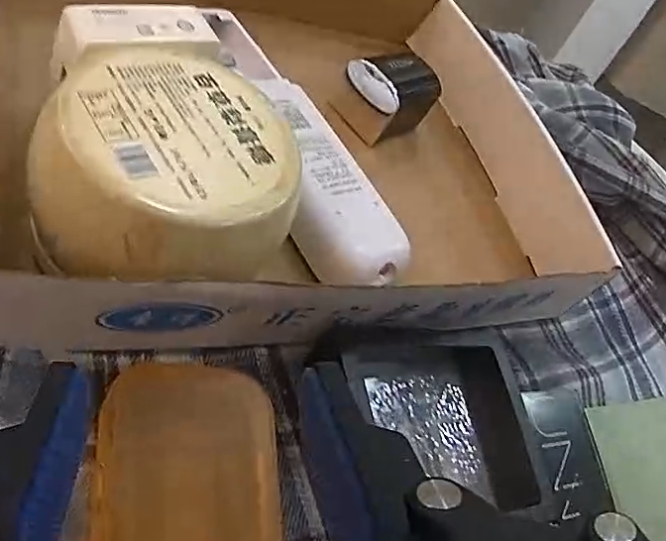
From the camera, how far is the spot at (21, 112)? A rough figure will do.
18 centimetres
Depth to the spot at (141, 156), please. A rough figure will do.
13 centimetres
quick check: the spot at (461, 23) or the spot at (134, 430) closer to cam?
the spot at (134, 430)
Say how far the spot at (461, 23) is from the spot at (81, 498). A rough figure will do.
29 centimetres
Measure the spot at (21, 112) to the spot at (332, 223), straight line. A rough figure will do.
11 centimetres
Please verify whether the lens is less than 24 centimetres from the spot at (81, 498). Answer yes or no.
yes
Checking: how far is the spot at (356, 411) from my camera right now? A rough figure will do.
10 centimetres
